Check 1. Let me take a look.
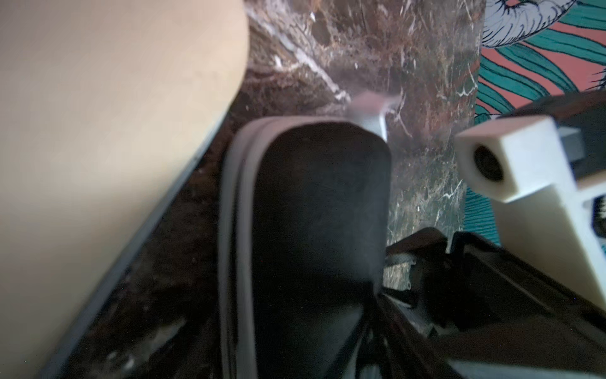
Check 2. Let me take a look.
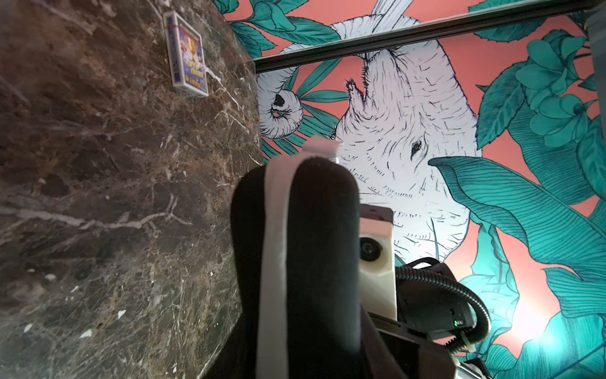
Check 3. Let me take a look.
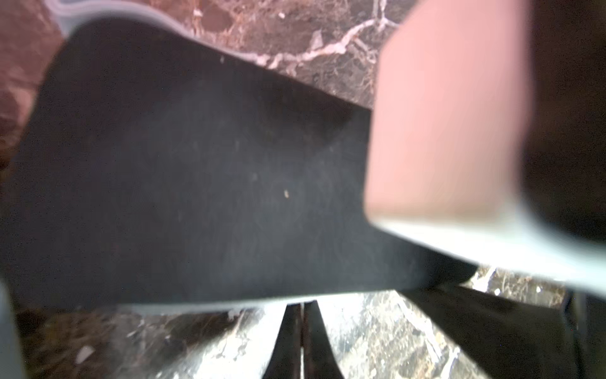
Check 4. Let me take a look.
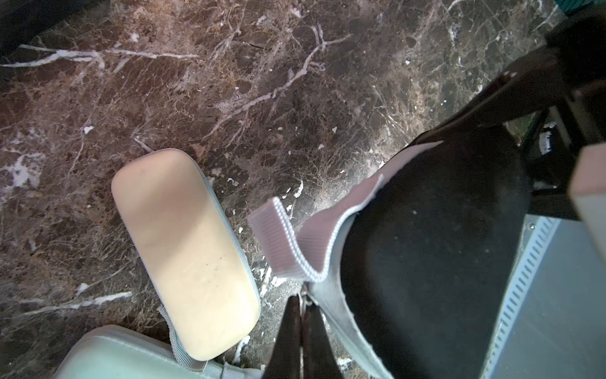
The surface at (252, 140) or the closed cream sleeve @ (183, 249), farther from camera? surface at (252, 140)
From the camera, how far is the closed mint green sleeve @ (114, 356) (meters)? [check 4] 0.173
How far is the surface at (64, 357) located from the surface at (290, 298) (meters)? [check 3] 0.091
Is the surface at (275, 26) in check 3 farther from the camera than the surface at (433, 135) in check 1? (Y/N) N
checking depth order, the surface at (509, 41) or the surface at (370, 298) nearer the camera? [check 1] surface at (370, 298)
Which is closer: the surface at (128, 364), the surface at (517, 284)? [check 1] surface at (128, 364)
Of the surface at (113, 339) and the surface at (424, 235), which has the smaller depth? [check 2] surface at (113, 339)
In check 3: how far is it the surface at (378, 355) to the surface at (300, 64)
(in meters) 0.182
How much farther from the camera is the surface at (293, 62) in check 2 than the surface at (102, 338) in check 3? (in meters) 0.627
